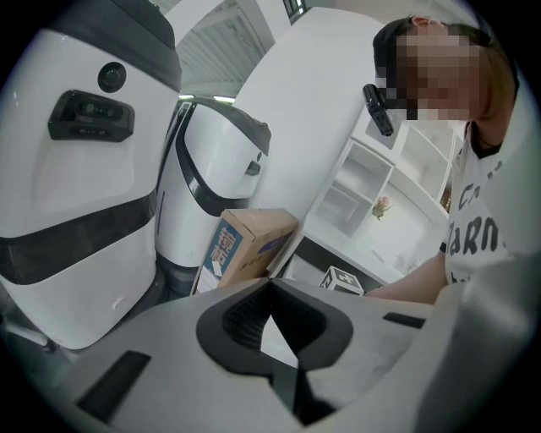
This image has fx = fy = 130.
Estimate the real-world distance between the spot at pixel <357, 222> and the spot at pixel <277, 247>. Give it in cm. 50.4
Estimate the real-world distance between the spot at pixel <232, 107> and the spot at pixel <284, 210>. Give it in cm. 72.4
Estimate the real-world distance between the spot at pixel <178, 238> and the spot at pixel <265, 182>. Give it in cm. 75.6
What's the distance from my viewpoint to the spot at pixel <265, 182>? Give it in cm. 104.4
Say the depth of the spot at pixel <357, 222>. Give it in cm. 69.0
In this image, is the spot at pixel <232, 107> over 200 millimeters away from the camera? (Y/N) Y
